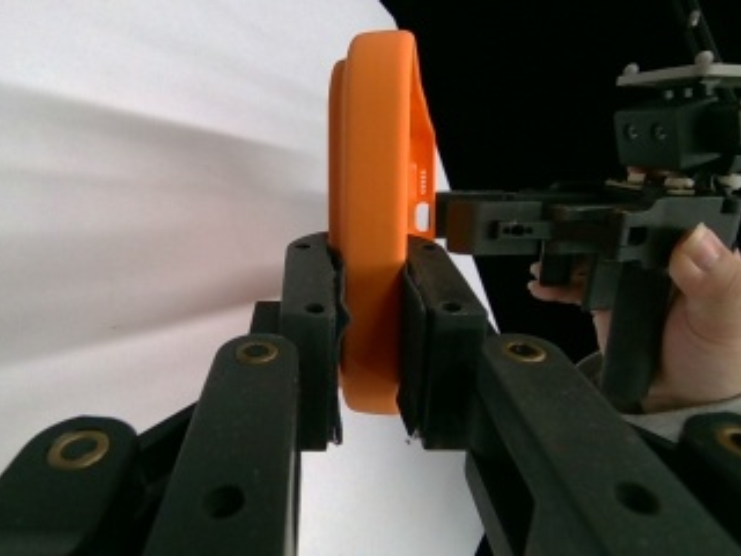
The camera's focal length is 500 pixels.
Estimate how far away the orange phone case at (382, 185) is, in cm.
10.1
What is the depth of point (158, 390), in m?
0.17
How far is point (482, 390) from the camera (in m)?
0.07
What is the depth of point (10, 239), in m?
0.14
